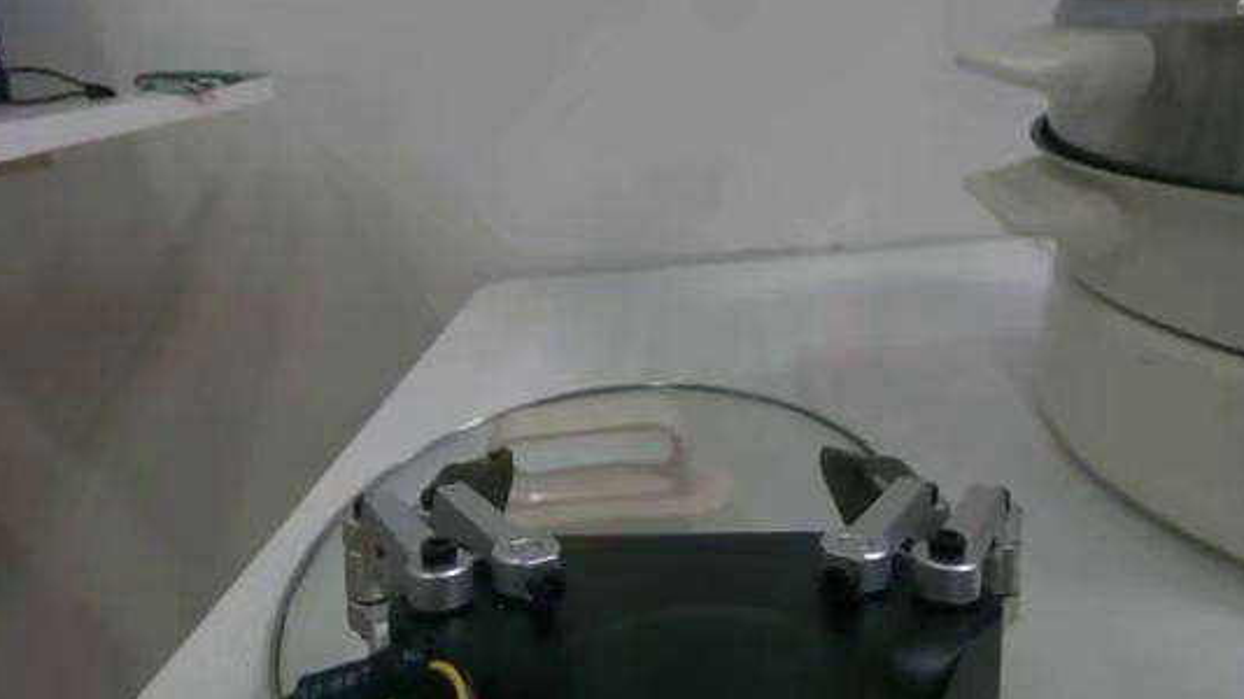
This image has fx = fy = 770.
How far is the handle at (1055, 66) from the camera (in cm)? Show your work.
Actual size ≈ 7.5 cm
Edge pixels: (958, 66), (1154, 66)
Size in the image = 1154 - 958 = 196 px
Depth = focal length · actual size / size in the image = 770 · 7.5 / 196 = 29.5 cm
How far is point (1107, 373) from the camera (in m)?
0.31
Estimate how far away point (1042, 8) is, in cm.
59.4
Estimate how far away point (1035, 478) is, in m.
0.35
